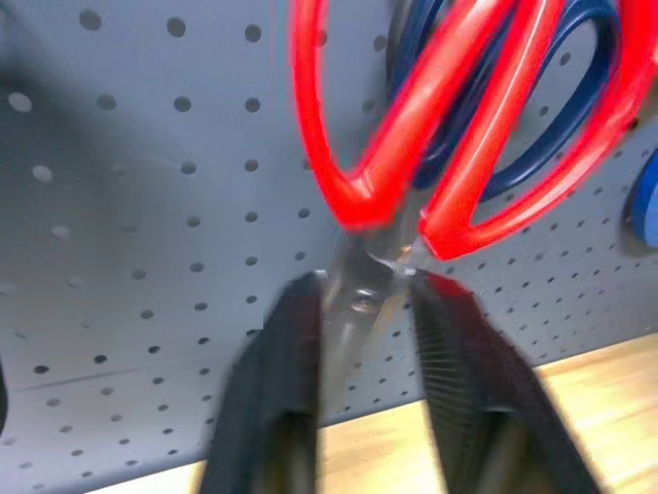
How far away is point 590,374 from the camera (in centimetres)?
36.8

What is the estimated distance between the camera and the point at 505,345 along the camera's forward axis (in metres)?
0.072

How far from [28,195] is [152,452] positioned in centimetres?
19.7

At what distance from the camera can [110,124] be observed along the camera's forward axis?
14.6 cm

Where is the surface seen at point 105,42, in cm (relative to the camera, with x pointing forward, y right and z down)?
(13.2, -7.3, -6.9)

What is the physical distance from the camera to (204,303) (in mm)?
208

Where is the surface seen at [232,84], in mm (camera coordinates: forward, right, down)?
(151, -35, -62)

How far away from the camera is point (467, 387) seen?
0.211 feet

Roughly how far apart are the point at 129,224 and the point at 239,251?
5.0 cm

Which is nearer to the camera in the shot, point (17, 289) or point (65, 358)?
point (17, 289)

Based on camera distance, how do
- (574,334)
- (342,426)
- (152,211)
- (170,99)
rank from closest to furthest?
(170,99)
(152,211)
(342,426)
(574,334)

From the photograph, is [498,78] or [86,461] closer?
[498,78]

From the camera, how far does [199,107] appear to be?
0.152 metres

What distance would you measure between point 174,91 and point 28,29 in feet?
0.146

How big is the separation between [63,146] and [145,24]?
5.3 centimetres

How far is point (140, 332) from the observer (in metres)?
0.208

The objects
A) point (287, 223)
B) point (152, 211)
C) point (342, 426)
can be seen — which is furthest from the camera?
point (342, 426)

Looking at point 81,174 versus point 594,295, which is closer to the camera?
point 81,174

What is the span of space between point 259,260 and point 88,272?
0.249 feet

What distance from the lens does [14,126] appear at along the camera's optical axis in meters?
0.137

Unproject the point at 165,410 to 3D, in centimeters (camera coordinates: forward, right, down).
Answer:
(25.0, -10.1, 10.0)

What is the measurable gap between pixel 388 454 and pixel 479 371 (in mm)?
256

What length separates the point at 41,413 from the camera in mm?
222
